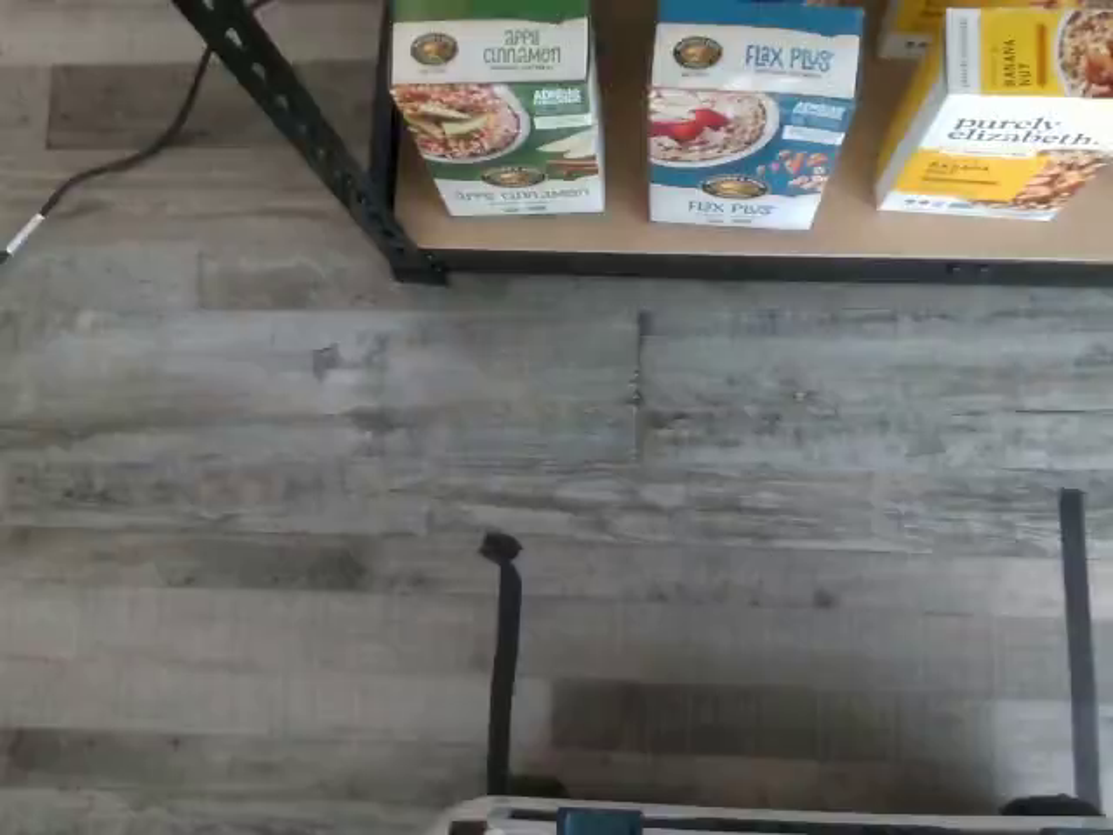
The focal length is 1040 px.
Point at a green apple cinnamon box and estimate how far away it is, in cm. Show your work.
Location: (493, 77)
Opposite edges: (399, 107), (599, 107)
Span in the image = 599 - 399 = 200 px
Actual span ≈ 12.8 cm
Distance = focal length · actual span / span in the image = 1040 · 12.8 / 200 = 66.6 cm
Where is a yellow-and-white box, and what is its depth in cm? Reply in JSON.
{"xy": [1002, 126], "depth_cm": 66.1}
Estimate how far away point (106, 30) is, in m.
0.997
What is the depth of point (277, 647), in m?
0.899
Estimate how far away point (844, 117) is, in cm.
64.4
